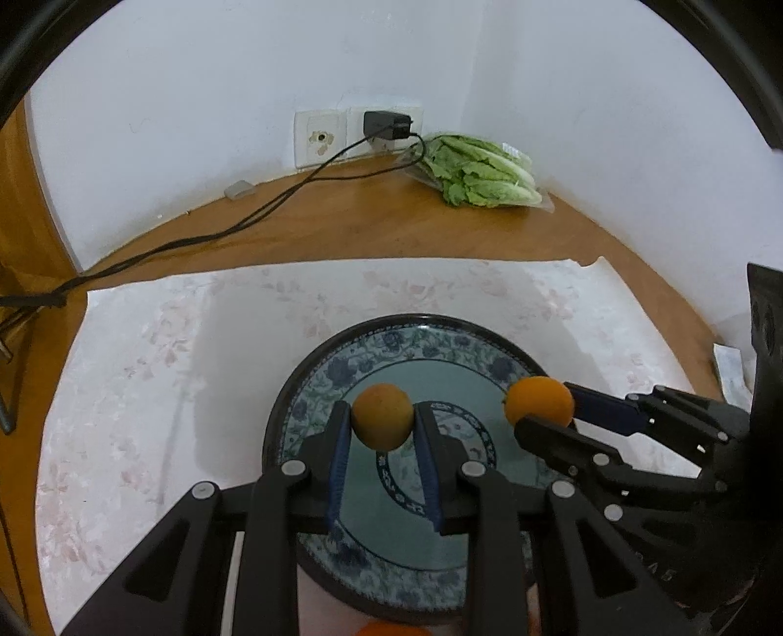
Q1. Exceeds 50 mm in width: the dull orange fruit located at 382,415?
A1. no

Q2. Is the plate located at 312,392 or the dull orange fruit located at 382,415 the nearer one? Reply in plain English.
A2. It looks like the dull orange fruit is nearer.

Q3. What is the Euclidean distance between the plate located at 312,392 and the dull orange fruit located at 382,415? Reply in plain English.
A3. Estimated: 60 mm.

